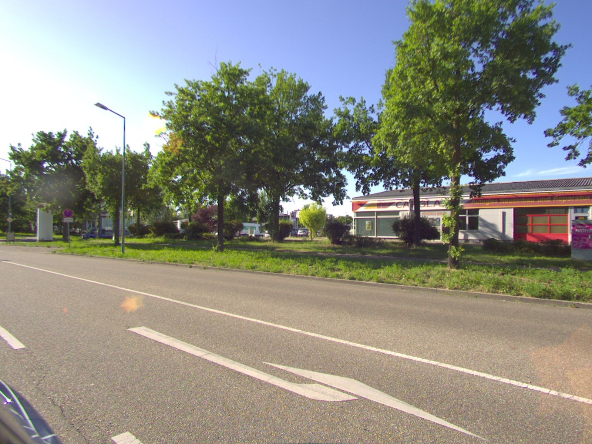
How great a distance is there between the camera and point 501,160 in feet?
59.9

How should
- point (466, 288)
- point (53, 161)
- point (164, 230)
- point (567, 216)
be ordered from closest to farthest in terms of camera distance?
point (466, 288) → point (567, 216) → point (53, 161) → point (164, 230)

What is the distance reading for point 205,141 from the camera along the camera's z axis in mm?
17011

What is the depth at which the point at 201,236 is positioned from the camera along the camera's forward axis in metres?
37.3

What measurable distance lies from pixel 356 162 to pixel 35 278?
50.7 feet

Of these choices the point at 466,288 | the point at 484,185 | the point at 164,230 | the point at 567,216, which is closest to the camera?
the point at 466,288

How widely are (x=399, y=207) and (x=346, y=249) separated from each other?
40.6 ft

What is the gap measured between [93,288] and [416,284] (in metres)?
8.79

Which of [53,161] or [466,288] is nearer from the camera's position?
[466,288]

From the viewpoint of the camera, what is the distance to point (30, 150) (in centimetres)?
3411

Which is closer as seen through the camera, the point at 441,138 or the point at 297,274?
the point at 441,138

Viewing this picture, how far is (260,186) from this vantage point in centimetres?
1891

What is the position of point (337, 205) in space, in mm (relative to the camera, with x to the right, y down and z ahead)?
(3298, -1299, 29205)

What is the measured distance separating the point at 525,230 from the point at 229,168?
2330 cm

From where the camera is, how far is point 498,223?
28226 mm

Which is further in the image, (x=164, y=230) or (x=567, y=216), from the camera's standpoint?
(x=164, y=230)

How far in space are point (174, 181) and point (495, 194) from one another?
23.7 meters

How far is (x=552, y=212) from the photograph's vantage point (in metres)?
26.1

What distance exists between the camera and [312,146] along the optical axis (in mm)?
24889

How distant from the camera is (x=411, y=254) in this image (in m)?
19.0

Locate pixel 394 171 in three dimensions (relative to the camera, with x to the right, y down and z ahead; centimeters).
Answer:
(533, -266, 1959)

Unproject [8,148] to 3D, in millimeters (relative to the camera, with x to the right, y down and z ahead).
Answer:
(-25523, -6378, 34017)

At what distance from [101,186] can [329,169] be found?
15727 mm
